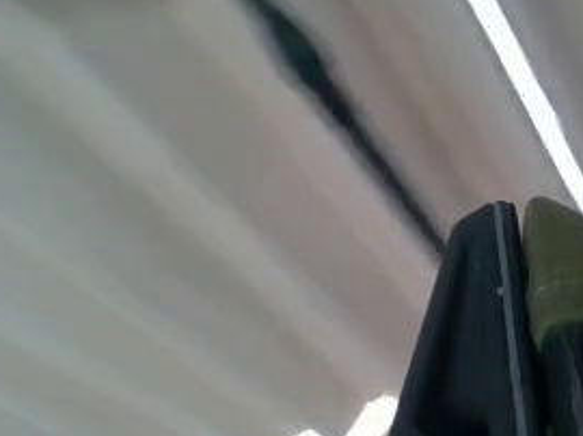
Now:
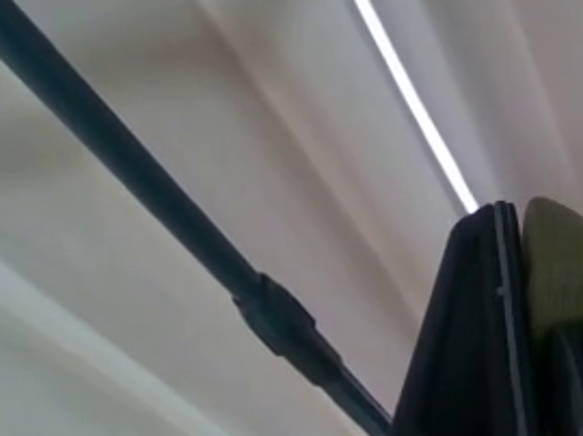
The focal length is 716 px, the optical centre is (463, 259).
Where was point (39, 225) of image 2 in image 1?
[133, 52]
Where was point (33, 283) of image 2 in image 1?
[129, 109]
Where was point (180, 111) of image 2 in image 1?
out of view
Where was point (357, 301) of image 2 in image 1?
[410, 152]
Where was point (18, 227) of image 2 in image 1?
[115, 53]
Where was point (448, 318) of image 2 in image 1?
on the gripper
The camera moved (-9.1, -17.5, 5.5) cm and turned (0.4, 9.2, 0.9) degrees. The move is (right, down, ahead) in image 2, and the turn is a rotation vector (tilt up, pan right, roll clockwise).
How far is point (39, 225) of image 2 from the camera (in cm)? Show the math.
In image 1: (133, 52)
Lens distortion: small
Corrected for the turn = (133, 52) rotated by (-0.4, -9.2, -0.9) degrees = (-22, 45)
Shift in y = 45 − 225 = -180 px
Pixels from centre = 45 − 259 = -214 px
Depth = (focal length × move down − pixels from centre × move ahead) / shift = (716 × (-17.5) − (-214) × 5.5) / (-180) = (-12530 − (-1177)) / (-180) = -11353 / (-180) = 63.1 cm
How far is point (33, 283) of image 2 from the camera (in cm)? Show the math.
In image 1: (129, 109)
Lens distortion: small
Corrected for the turn = (129, 109) rotated by (-0.4, -9.2, -0.9) degrees = (-26, 107)
Shift in y = 107 − 283 = -176 px
Pixels from centre = 107 − 259 = -152 px
Depth = (focal length × move down − pixels from centre × move ahead) / shift = (716 × (-17.5) − (-152) × 5.5) / (-176) = (-12530 − (-836)) / (-176) = -11694 / (-176) = 66.4 cm
